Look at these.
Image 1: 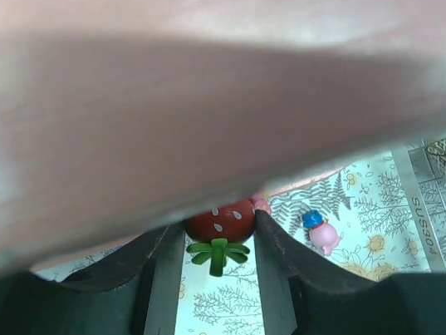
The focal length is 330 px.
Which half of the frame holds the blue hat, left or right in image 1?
right
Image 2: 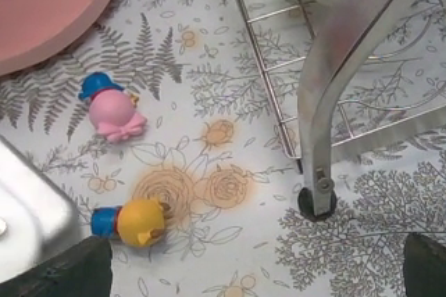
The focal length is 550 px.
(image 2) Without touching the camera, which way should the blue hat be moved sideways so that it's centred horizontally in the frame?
right
